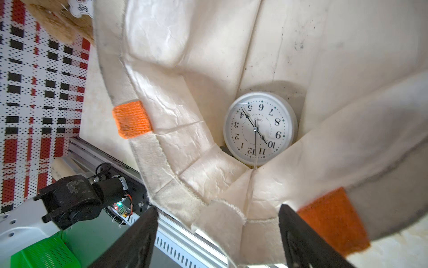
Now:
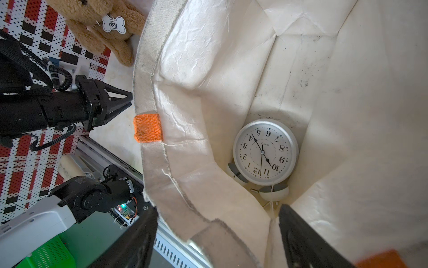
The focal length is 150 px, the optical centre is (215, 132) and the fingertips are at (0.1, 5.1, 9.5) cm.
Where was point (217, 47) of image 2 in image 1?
[191, 7]
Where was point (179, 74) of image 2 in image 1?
[153, 50]
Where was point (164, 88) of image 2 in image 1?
[139, 68]
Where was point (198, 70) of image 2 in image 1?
[174, 42]
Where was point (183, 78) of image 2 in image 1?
[158, 56]
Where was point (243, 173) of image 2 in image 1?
[236, 155]
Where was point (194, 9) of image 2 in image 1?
out of view
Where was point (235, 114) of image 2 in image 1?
[224, 91]
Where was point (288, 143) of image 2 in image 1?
[284, 115]
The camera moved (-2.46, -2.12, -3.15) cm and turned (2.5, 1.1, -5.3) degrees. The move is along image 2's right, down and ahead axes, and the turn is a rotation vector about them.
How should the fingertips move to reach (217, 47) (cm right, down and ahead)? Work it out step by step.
In image 1: (191, 7)
Lens distortion: small
With the camera's turn undone = (191, 7) rotated by (-2.5, -1.1, 5.3) degrees = (200, 16)
Disparity in y = 16 − 47 = -31 px
Pixels from centre = 16 − 132 = -116 px
Depth = (focal length × move down − pixels from centre × move ahead) ÷ disparity = (150 × (-2.12) − (-116) × (-3.15)) ÷ (-31) = (-318 − 365.4) ÷ (-31) = -683.4 ÷ (-31) = 22.0 cm
Right of the camera ≈ 0.3 cm
Down from the camera ≈ -11.6 cm
From the fingertips = (right, down, depth) − fingertips = (0.3, -11.6, 22.0) − (0.1, 5.1, 9.5) = (0.2, -16.7, 12.5) cm
Would the fingertips close on that exact spot? no
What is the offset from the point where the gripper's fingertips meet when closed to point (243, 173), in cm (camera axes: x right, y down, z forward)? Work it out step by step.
In image 1: (236, 155)
Lens distortion: small
With the camera's turn undone = (236, 155) rotated by (-2.5, -1.1, 5.3) degrees = (231, 163)
Disparity in x = 231 − 243 = -12 px
Pixels from centre = 231 − 215 = 16 px
Depth = (focal length × move right − pixels from centre × move ahead) ÷ disparity = (150 × (-2.46) − 16 × (-3.15)) ÷ (-12) = (-369 − (-50.4)) ÷ (-12) = -318.6 ÷ (-12) = 26.6 cm
Right of the camera ≈ 5.0 cm
Down from the camera ≈ 6.8 cm
From the fingertips = (right, down, depth) − fingertips = (5.0, 6.8, 26.6) − (0.1, 5.1, 9.5) = (4.9, 1.7, 17.1) cm
Would the fingertips close on that exact spot? no
